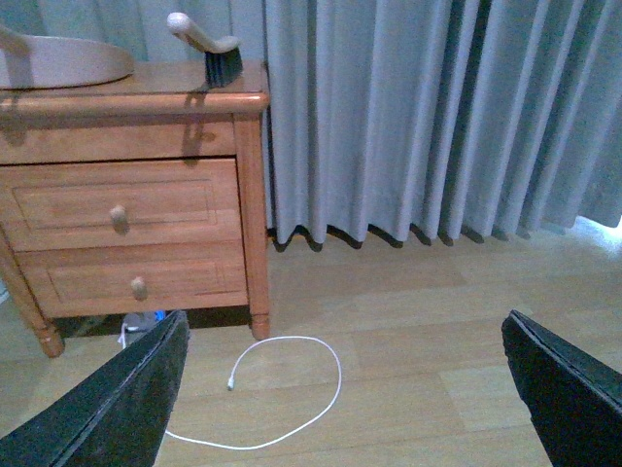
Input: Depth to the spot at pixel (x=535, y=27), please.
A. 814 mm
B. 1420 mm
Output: A. 814 mm
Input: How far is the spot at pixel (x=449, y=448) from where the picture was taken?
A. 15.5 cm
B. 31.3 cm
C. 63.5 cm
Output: C. 63.5 cm
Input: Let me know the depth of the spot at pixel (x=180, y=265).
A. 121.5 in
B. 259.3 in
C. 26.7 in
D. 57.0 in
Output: C. 26.7 in
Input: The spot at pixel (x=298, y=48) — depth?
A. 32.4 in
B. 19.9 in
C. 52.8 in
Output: A. 32.4 in
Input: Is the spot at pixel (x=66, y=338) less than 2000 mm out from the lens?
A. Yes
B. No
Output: A. Yes
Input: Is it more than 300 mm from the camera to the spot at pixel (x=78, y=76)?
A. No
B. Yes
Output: B. Yes
